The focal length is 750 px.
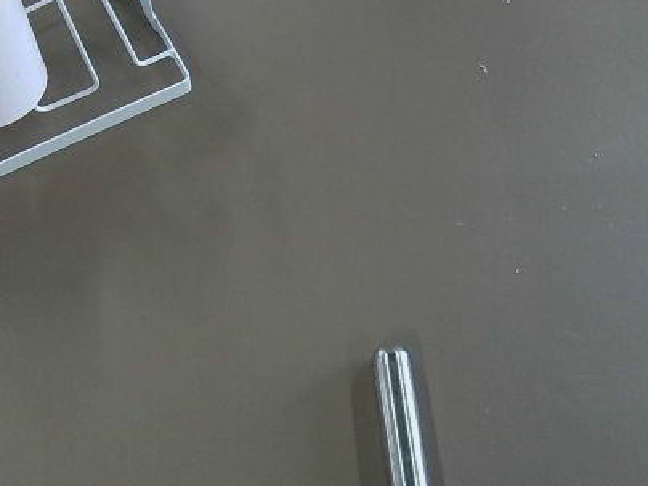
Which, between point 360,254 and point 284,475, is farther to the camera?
point 360,254

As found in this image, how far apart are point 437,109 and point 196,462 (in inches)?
11.34

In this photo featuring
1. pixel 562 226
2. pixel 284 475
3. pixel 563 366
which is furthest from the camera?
pixel 562 226

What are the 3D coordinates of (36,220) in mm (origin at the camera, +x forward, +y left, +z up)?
(483, 185, 14)

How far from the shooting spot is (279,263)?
1.585 ft

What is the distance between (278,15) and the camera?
1.808ft

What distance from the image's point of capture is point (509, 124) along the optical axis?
53.0 cm

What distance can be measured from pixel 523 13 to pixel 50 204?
0.37 m

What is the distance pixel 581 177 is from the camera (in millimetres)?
519

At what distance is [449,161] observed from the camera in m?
0.52

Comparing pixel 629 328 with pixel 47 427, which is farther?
pixel 629 328

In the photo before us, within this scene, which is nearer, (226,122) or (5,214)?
(5,214)

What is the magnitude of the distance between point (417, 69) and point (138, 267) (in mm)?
242

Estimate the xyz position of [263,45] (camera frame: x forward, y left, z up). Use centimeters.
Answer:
(54.1, 4.3, 14.1)

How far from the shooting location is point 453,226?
500 millimetres

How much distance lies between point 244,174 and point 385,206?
0.10 meters

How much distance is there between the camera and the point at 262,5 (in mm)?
553

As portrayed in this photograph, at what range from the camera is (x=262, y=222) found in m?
0.49

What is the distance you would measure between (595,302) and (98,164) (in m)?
0.34

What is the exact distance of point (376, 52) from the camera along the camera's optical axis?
1.788 feet

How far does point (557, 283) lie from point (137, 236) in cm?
27.6

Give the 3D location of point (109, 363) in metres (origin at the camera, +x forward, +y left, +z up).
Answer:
(0.454, 0.130, -0.073)

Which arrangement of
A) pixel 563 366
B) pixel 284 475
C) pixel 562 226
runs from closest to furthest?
1. pixel 284 475
2. pixel 563 366
3. pixel 562 226
